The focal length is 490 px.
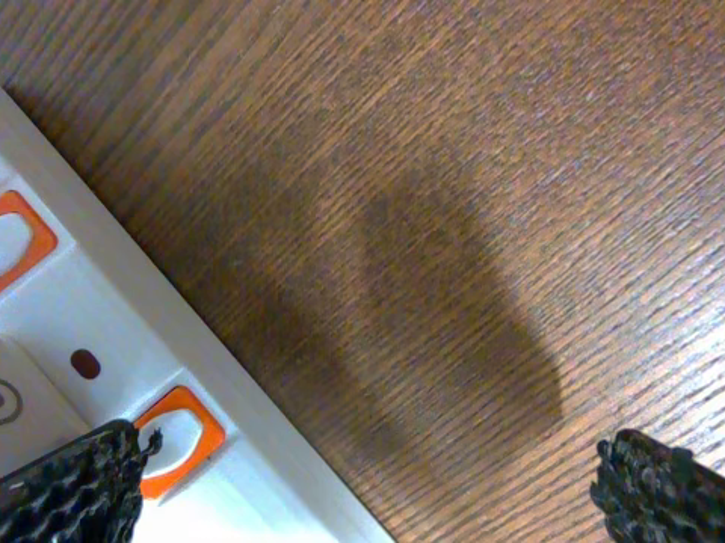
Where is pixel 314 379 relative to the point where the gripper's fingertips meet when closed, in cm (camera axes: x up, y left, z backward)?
(0.8, 1.4, -2.6)

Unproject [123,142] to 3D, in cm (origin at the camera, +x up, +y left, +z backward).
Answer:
(3.1, 5.8, -12.1)

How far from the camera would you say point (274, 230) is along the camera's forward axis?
11.7cm

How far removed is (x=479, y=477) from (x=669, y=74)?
0.097 meters

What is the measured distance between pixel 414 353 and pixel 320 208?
1.58 inches

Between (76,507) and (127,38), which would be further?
(127,38)

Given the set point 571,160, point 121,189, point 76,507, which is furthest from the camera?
point 121,189

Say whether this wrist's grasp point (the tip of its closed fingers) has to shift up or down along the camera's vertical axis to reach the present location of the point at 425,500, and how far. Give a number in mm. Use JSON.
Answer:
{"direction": "down", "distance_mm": 22}

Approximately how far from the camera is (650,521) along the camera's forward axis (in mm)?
80

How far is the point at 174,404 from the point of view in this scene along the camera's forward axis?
0.104 meters

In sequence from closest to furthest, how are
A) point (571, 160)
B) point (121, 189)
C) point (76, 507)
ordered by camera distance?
1. point (76, 507)
2. point (571, 160)
3. point (121, 189)

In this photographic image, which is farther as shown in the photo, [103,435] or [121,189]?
[121,189]

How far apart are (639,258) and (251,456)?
0.092 m

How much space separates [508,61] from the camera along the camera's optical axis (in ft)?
0.329

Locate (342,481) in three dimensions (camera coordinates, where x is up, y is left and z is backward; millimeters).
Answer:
(-53, 5, -122)

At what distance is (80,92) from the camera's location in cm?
12.1

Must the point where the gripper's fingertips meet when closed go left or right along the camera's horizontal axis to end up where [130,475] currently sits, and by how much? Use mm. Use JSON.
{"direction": "left", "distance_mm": 46}

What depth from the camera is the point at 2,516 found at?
0.063m

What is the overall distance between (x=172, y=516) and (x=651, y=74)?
13.4 centimetres

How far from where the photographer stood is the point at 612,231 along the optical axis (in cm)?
10.2

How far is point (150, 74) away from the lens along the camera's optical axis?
0.382 ft

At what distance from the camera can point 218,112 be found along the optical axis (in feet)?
0.377

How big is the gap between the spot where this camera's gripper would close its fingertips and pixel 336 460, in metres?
0.033

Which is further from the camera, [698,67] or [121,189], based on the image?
[121,189]

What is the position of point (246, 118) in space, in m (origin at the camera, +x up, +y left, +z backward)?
(0.035, 0.026, -0.114)

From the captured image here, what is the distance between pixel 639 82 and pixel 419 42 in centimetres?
4.6

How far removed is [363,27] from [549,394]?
0.091 meters
